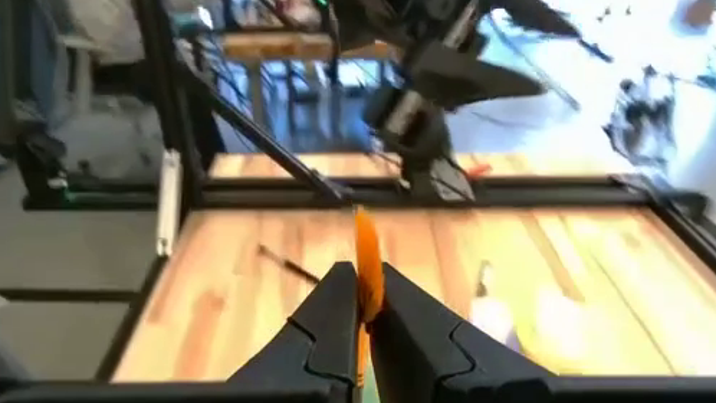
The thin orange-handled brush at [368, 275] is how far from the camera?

About 9.4 cm

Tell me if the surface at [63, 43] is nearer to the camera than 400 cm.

Yes

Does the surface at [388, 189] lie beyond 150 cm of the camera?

No

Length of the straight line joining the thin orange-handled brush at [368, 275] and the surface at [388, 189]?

About 67.0 cm

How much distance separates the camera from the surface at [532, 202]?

About 74.5 cm

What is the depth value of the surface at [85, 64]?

About 187.4 cm

